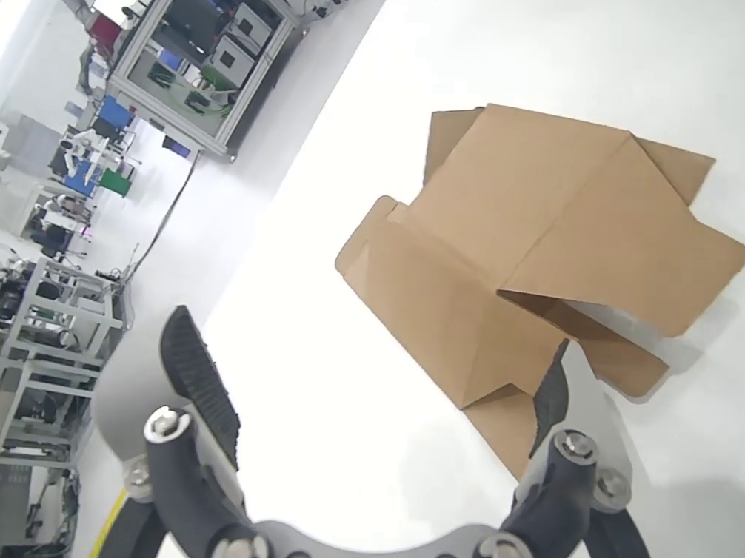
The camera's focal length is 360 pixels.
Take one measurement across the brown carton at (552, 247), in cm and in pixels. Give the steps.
Physical span ~ 17.6 cm
Edges: (436, 113), (663, 374)
Span in pixels = sqrt((663 - 436)**2 + (374 - 113)**2) = 346 px
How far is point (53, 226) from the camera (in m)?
6.25
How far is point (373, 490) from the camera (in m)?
0.23
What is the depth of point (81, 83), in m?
3.31
